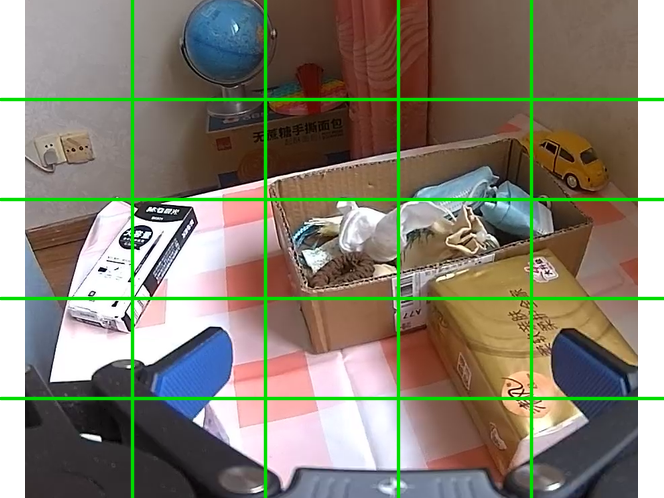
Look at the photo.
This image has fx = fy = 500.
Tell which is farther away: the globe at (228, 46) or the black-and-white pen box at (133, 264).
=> the globe
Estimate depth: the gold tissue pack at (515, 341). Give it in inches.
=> 10.8 inches
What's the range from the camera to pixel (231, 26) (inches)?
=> 38.8 inches
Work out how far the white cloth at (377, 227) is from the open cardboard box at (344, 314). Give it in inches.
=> 2.7 inches
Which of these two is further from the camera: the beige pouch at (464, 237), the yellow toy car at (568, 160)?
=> the yellow toy car
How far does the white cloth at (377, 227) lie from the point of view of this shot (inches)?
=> 14.1 inches
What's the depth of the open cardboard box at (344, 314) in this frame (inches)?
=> 13.1 inches
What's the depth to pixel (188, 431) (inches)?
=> 3.0 inches
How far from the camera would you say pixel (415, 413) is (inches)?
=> 12.3 inches
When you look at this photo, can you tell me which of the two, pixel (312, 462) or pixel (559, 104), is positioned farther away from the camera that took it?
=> pixel (559, 104)
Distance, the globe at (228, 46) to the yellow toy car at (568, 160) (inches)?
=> 31.0 inches
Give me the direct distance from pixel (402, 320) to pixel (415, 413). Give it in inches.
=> 2.7 inches
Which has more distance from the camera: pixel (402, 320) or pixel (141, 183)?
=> pixel (141, 183)
